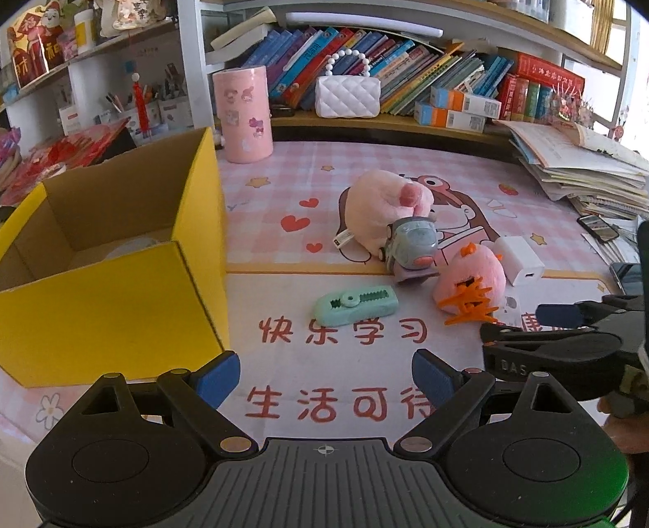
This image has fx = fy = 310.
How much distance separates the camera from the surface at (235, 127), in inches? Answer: Estimated at 17.6 in.
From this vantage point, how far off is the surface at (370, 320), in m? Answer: Approximately 0.249 m.
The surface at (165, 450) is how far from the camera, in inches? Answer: 2.0 in.
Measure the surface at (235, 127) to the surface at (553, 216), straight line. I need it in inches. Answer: 20.8 in
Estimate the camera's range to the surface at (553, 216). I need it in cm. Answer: The surface at (553, 216) sits about 38.8 cm away.
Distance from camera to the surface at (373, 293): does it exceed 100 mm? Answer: Yep.
